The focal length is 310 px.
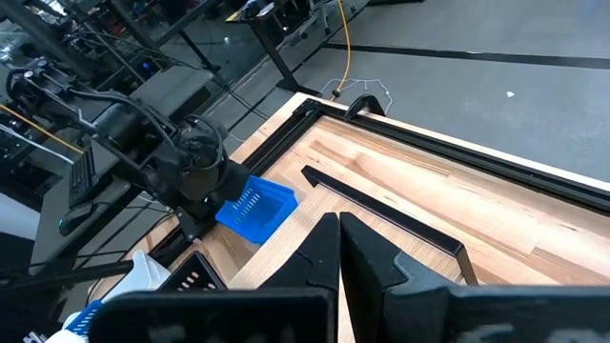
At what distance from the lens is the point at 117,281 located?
71.8 centimetres

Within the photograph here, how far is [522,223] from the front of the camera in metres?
0.392

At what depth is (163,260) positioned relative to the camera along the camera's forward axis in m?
0.690

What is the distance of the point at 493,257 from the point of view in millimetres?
383

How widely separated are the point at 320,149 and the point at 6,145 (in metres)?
3.940

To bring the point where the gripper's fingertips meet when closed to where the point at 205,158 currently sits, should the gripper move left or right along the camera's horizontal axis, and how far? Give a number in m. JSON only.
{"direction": "left", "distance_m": 0.160}

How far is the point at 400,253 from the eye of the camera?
0.074 metres

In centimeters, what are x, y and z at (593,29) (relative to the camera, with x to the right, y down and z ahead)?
(163.5, -82.6, 178.0)

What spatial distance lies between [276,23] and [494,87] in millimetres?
2528

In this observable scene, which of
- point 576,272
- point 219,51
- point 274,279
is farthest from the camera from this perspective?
point 219,51

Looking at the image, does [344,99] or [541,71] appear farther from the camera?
[344,99]

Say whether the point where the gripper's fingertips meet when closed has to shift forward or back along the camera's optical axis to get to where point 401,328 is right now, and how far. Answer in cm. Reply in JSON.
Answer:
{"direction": "back", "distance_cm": 5.8}

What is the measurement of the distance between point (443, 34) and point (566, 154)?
5.014ft

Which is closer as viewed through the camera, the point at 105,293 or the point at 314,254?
the point at 314,254

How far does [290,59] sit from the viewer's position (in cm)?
363.6

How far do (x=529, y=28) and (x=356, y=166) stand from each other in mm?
2205

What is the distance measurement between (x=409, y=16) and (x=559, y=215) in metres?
3.098

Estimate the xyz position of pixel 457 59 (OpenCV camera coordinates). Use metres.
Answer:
(1.048, -0.804, 2.206)

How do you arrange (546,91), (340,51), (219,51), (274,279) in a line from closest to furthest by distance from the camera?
(274,279) → (546,91) → (340,51) → (219,51)

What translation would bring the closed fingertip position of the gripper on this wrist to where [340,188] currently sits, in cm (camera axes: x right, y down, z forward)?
(2.5, 0.1, 26.3)

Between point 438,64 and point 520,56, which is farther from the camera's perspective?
point 438,64

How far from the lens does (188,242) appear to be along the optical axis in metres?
0.696

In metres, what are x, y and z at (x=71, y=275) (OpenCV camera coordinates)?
(-0.470, 0.205, 0.603)

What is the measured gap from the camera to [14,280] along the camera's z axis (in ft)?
1.866

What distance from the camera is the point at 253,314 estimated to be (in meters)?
0.035

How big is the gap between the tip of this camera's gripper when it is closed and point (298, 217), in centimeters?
27.4

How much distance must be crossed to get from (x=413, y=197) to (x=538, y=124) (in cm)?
146.5
